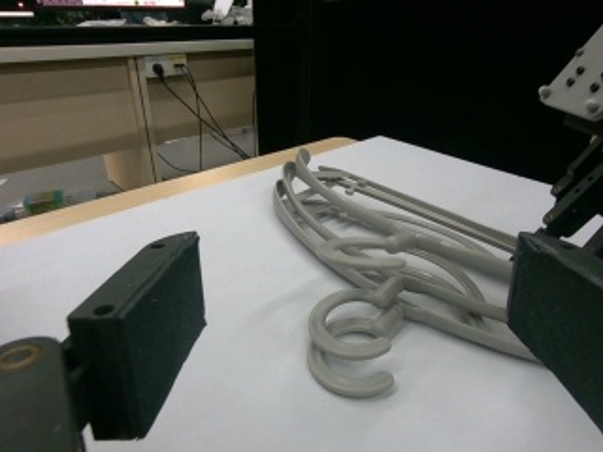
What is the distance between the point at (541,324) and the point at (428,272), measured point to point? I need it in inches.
10.7
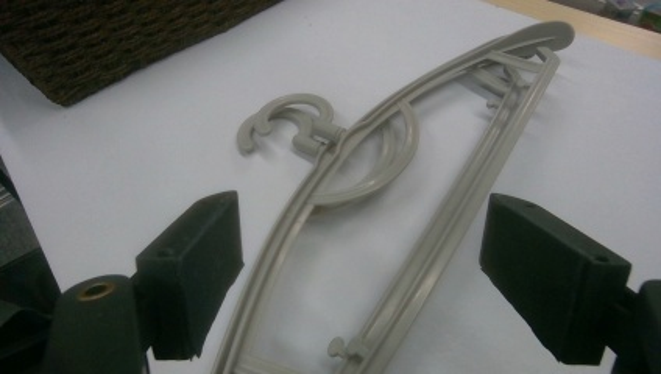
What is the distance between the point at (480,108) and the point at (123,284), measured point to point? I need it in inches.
11.8
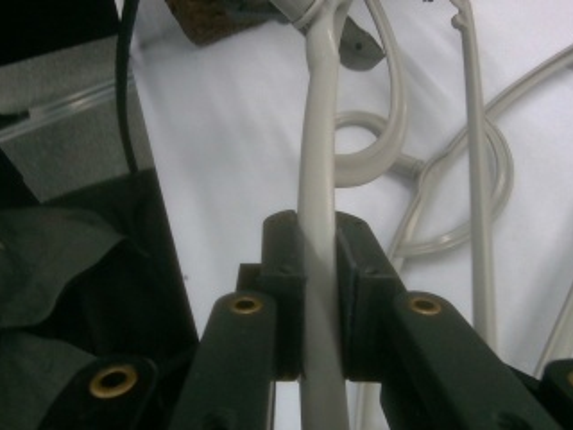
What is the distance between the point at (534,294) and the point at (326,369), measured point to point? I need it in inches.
7.5
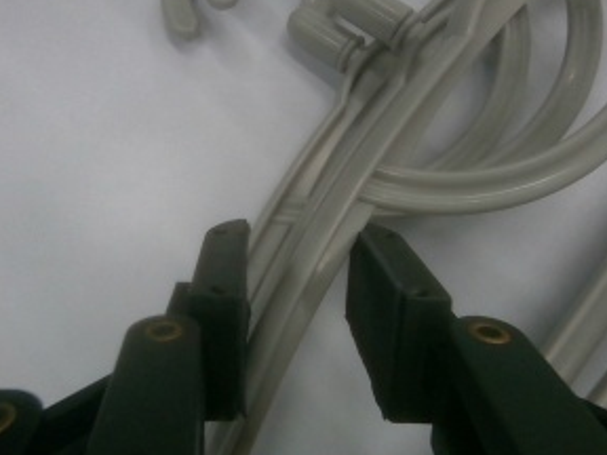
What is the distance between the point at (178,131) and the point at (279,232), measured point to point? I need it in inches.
2.1
